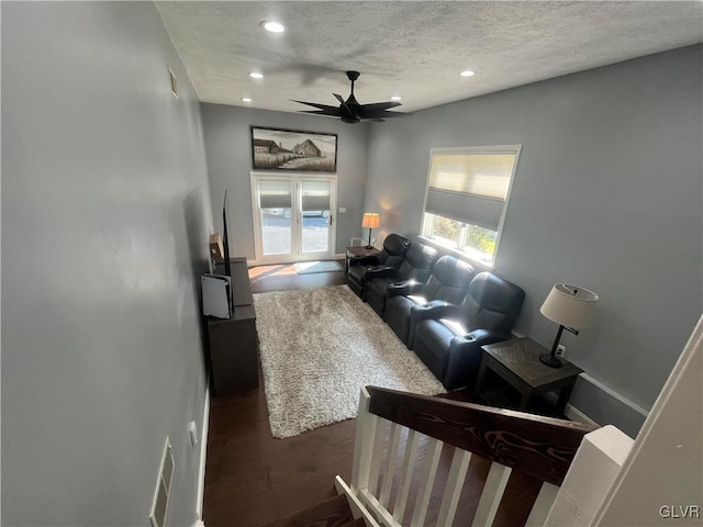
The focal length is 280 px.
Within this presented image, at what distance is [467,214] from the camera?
11.4 feet

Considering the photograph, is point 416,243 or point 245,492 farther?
point 416,243

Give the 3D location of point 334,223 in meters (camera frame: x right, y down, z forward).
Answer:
(-0.37, -0.87, 6.04)

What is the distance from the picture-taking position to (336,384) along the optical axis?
279 centimetres

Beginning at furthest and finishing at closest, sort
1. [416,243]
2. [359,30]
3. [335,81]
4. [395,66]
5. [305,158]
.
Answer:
[305,158] → [416,243] → [335,81] → [395,66] → [359,30]

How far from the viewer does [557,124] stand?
8.05 ft

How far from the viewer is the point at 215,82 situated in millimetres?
3201

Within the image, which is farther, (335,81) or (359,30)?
(335,81)

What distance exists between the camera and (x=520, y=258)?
288 centimetres

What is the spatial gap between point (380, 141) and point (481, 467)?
499 centimetres

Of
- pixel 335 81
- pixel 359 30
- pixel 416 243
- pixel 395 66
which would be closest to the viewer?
pixel 359 30

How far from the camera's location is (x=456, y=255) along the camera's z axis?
3740 millimetres

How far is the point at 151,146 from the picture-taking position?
1350 mm

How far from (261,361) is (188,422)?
57.2 inches

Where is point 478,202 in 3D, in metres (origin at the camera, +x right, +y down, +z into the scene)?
(1.51, -0.73, 3.33)

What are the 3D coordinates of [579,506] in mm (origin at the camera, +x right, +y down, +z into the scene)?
(470, 502, 577)

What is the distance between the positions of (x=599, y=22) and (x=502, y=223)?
176cm

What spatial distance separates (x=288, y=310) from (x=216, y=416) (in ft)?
6.01

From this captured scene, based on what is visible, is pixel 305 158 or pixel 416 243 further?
pixel 305 158

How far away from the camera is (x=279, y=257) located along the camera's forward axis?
19.3 ft

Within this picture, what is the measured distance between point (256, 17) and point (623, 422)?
3.82m

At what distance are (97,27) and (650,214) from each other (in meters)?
3.04

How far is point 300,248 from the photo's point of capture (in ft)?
19.5
